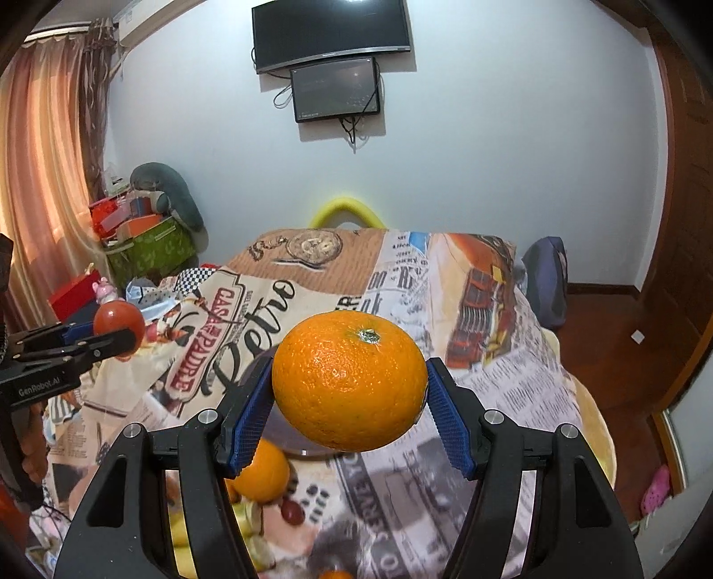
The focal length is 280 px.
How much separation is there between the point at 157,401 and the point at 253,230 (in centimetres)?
132.6

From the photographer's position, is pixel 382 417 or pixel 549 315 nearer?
pixel 382 417

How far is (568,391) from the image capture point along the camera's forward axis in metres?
0.267

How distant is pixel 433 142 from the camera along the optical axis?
3.578 ft

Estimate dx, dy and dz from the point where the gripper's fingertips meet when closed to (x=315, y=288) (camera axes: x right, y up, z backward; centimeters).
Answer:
(-6.5, 4.9, -40.6)

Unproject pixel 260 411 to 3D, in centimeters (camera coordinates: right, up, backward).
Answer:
(-3.1, -4.1, -8.8)

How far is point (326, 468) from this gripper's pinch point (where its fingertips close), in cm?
17.8

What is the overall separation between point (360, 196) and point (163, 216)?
45.31 inches

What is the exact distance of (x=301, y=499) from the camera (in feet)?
0.685

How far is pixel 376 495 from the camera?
0.212 metres

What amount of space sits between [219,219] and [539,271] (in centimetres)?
176.4

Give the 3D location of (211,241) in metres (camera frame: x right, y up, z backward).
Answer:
(-0.868, 0.341, -1.572)

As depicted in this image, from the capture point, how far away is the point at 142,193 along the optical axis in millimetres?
1217

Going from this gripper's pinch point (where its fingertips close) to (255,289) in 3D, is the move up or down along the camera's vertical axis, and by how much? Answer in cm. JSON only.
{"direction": "up", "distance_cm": 4.7}

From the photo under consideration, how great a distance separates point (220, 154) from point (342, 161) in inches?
27.25

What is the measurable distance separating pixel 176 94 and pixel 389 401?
1.874 metres

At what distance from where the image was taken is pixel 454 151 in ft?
3.581

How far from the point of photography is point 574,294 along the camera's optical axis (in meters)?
1.328

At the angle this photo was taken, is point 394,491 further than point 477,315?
No

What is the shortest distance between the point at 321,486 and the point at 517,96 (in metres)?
1.527

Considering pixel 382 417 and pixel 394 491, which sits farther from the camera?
pixel 394 491

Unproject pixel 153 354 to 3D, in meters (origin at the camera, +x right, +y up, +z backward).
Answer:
(-0.321, -0.098, -0.362)

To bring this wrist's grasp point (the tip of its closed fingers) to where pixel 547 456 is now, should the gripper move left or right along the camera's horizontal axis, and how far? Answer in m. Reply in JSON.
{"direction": "right", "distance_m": 0.056}

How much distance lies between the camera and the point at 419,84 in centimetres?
94.6

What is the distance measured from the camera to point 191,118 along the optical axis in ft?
3.766

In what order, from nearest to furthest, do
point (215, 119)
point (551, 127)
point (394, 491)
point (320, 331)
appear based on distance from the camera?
point (320, 331) → point (394, 491) → point (551, 127) → point (215, 119)

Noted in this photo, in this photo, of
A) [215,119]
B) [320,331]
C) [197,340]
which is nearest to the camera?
[320,331]
